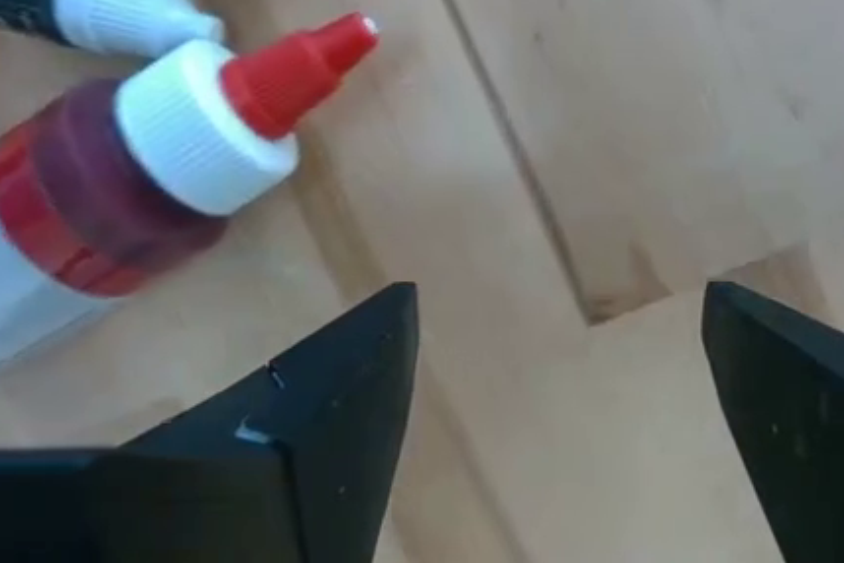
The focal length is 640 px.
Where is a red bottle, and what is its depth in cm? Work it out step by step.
Pixel: (105, 191)
Endpoints: (53, 104), (161, 273)
Size in pixels = sqrt((161 - 53)^2 + (273 - 104)^2) = 201 px
Actual size ≈ 3.2 cm
Depth = focal length * actual size / size in pixels = 640 * 3.2 / 201 = 10.2 cm
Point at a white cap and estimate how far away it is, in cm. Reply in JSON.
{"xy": [126, 12], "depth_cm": 11.4}
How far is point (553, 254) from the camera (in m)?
0.126
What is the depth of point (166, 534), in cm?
4.1
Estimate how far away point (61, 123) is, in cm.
10.0
